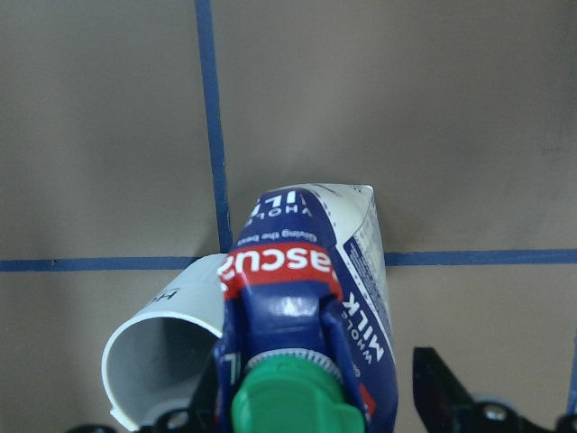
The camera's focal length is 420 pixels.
From the lens, the spot at pixel <337, 412> is about 102mm away.
The camera is separated from the spot at pixel <473, 161> by 263mm.
Along the camera's viewing axis, the spot at pixel <278, 301> is 118mm out.
Looking at the spot at pixel <332, 165> and the spot at pixel <59, 331>, the one further back is the spot at pixel <59, 331>.
The estimated depth of the spot at pixel <168, 402> from the camera is 249mm.
From the viewpoint of this photo, the spot at pixel <249, 343> is 120mm away.
